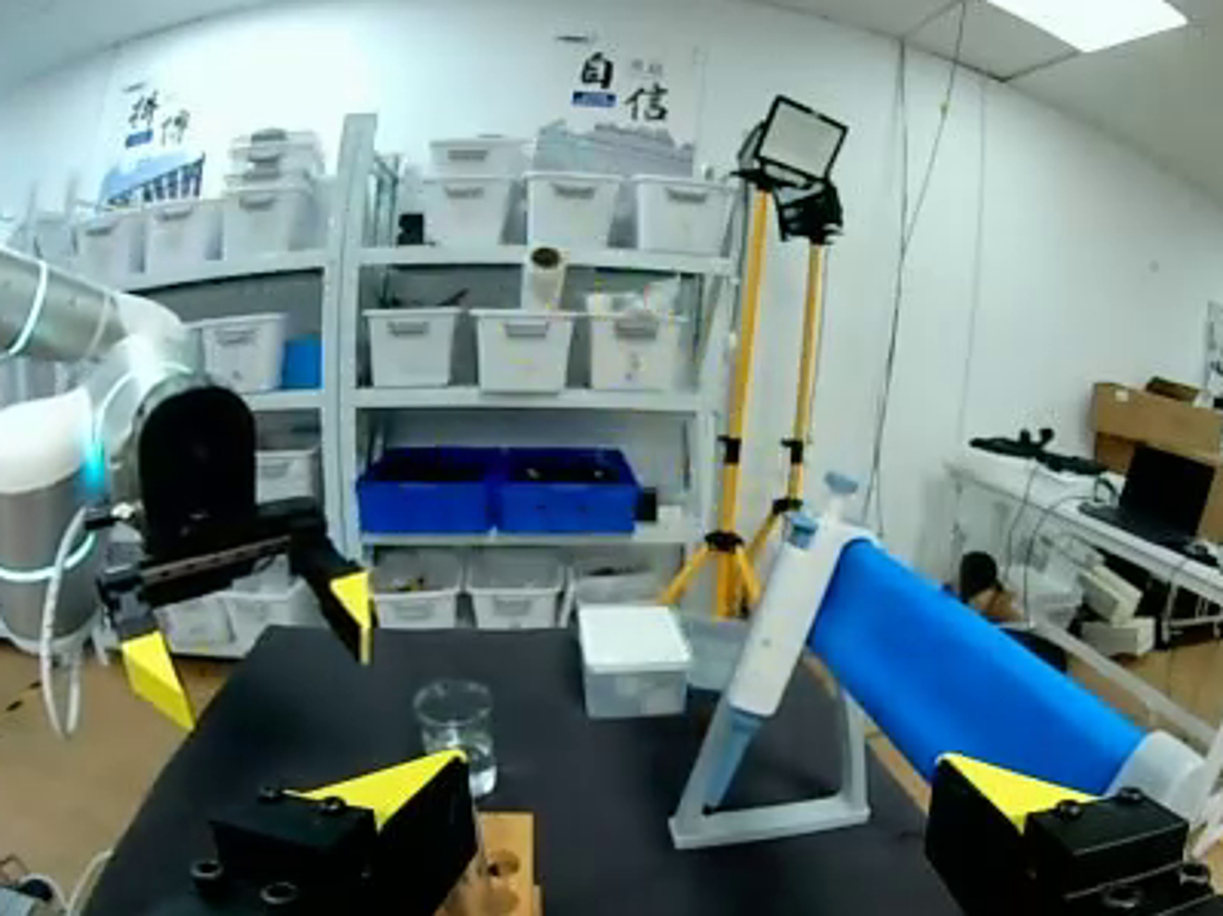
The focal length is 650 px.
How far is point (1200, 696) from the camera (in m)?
2.133
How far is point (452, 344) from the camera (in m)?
1.739
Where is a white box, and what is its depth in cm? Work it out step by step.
Position in the image: (636, 644)
Opposite edges: (583, 663), (691, 663)
Size in the image = 691 - 583 = 108 px
Real size ≈ 10.5 cm
Distance from the camera = focal length · real size / size in the image = 650 · 10.5 / 108 = 63.2 cm
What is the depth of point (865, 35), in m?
2.109
